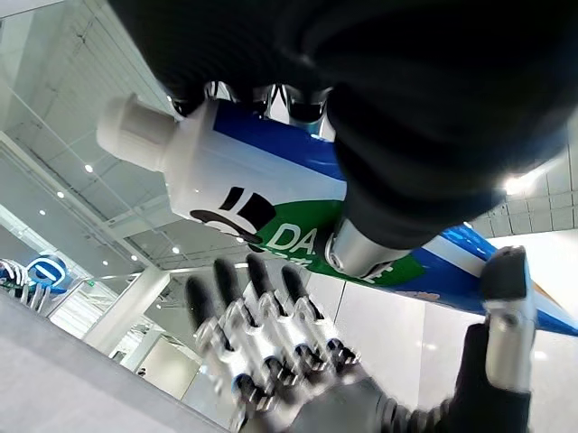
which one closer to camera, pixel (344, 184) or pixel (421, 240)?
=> pixel (421, 240)
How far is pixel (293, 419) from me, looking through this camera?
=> 12.7 cm
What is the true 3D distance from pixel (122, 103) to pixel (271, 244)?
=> 7.1 cm
